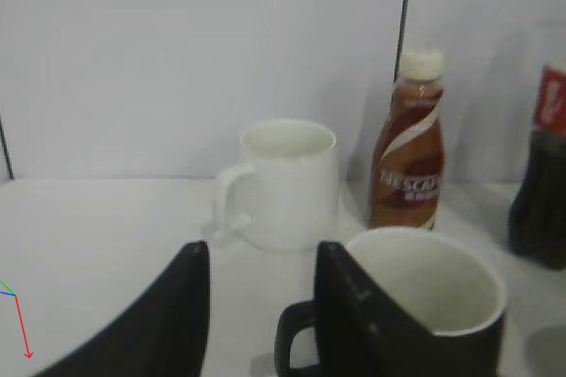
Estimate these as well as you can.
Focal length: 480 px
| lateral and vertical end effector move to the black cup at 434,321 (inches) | 3.8 right, then 4.2 down |
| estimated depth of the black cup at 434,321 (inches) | 10.4 |
